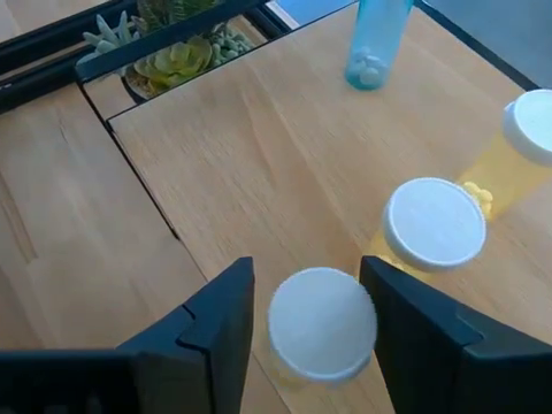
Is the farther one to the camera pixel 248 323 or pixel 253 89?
pixel 253 89

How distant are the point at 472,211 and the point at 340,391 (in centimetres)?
8.1

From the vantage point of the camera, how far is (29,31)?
424 mm

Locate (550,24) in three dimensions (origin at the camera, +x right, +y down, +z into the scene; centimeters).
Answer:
(119.1, -79.2, 159.6)

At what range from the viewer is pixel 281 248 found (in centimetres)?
16.1

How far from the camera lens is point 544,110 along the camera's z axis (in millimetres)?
116

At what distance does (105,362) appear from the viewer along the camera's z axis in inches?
1.37

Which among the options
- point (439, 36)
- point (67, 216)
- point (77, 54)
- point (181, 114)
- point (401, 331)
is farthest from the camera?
point (77, 54)

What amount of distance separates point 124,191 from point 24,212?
0.088 m

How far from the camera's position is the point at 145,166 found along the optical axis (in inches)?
7.05

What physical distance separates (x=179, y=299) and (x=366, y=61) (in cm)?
22.0

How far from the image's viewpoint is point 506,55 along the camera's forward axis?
60.18 inches

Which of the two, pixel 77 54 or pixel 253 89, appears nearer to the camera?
pixel 253 89

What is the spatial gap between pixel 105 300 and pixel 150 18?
0.233m

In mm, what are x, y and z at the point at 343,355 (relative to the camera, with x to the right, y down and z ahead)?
(15, 34, 84)

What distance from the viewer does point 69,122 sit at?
37.6 cm

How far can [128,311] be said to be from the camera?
0.957 feet
